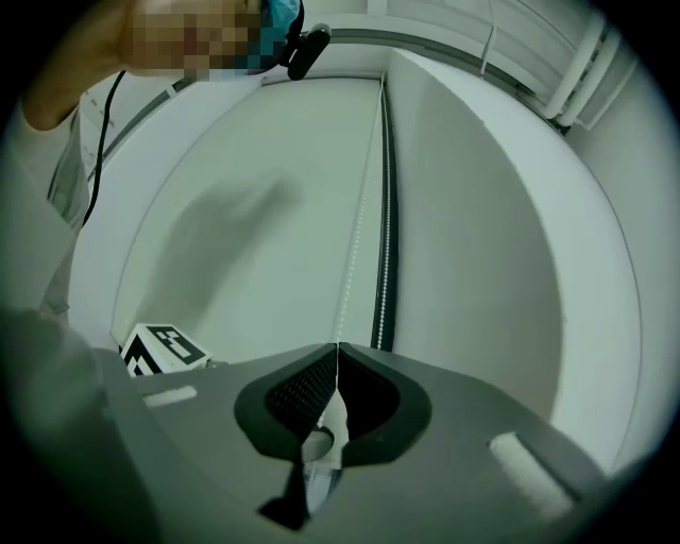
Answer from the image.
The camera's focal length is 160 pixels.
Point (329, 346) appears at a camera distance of 3.9 inches.
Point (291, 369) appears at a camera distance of 2.8 inches.
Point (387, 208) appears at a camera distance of 11.4 inches.
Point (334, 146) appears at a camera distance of 13.3 inches.
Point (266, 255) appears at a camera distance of 9.7 inches.
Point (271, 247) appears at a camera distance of 9.8 inches.
